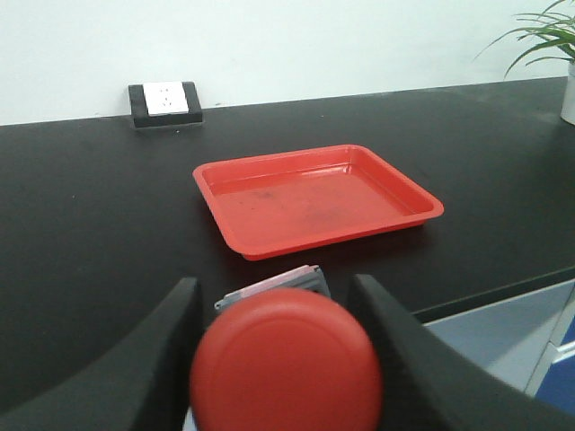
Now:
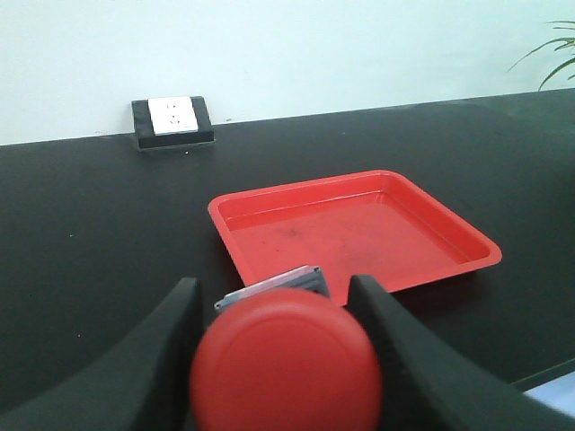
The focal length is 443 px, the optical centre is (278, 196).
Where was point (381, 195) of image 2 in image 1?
[349, 166]
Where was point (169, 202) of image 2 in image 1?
[160, 171]
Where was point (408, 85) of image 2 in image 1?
[385, 74]
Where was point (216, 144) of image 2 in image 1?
[204, 124]
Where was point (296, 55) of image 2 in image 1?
[278, 44]
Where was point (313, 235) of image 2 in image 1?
[285, 197]
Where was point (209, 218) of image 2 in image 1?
[194, 183]
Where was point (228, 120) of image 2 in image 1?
[217, 105]
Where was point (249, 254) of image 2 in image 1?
[228, 211]
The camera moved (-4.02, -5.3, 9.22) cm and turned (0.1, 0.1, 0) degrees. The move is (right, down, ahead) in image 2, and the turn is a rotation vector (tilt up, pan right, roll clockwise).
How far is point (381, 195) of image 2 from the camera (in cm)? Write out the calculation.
In image 1: (349, 166)
Lens distortion: small
Without the rotation = (349, 166) rotated by (-0.1, -0.1, 0) degrees = (348, 167)
Disparity in x = 348 - 381 = -33 px
Pixels from centre = 348 - 278 = 70 px
Depth = (focal length * move right - pixels from centre * move ahead) / disparity = (443 * (-4.02) - 70 * 9.22) / (-33) = (-1780.86 - 645.4) / (-33) = -2426.26 / (-33) = 73.5 cm
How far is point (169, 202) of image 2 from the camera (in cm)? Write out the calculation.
In image 1: (160, 171)
Lens distortion: small
Without the rotation = (160, 171) rotated by (-0.1, -0.1, 0) degrees = (159, 172)
Disparity in y = 172 - 202 = -30 px
Pixels from centre = 172 - 196 = -24 px
Depth = (focal length * move down - pixels from centre * move ahead) / disparity = (443 * (-5.3) - (-24) * 9.22) / (-30) = (-2347.9 - (-221.28)) / (-30) = -2126.62 / (-30) = 70.9 cm
